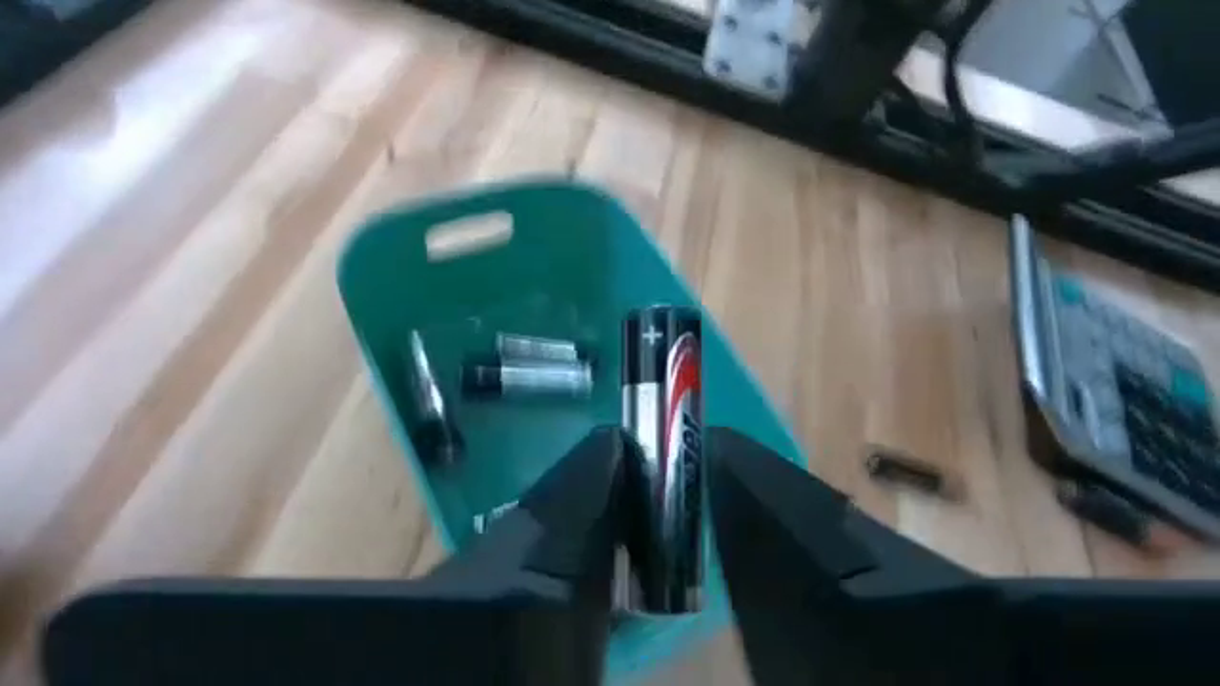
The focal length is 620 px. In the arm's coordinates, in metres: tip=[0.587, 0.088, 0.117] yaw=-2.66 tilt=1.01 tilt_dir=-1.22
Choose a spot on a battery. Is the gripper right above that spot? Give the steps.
Battery: at (662, 330)
Where the gripper would land: (671, 456)
Offset right in the picture ≈ -0.006 m
Offset up in the picture ≈ 0.012 m
Picture right, in the arm's axes = (cos(yaw), sin(yaw)) = (cos(-2.66), sin(-2.66)) = (-0.886, -0.463)
Picture up, in the arm's axes = (-sin(yaw), cos(yaw)) = (0.463, -0.886)
Move = offset right × picture right + offset up × picture up = -0.006 × (-0.886, -0.463) + 0.012 × (0.463, -0.886) = (0.011, -0.008) m
Goal = tip + move = (0.587, 0.088) + (0.011, -0.008) = (0.598, 0.080) m
Length of the move = √(0.011² + (-0.008)²) = 0.014 m
Lined up (within 0.02 m)? 0.014 < 0.02, so yes
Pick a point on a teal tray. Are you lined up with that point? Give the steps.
Teal tray: at (565, 267)
Where the gripper would land: (671, 456)
Offset right in the picture ≈ -0.014 m
Offset up in the picture ≈ 0.125 m
Picture right, in the arm's axes = (cos(yaw), sin(yaw)) = (cos(-2.66), sin(-2.66)) = (-0.886, -0.463)
Picture up, in the arm's axes = (-sin(yaw), cos(yaw)) = (0.463, -0.886)
Move = offset right × picture right + offset up × picture up = -0.014 × (-0.886, -0.463) + 0.125 × (0.463, -0.886) = (0.070, -0.104) m
Goal = tip + move = (0.587, 0.088) + (0.070, -0.104) = (0.657, -0.016) m
Length of the move = √(0.070² + (-0.104)²) = 0.125 m
Lined up (within 0.02 m)? 0.125 ≥ 0.02, so no
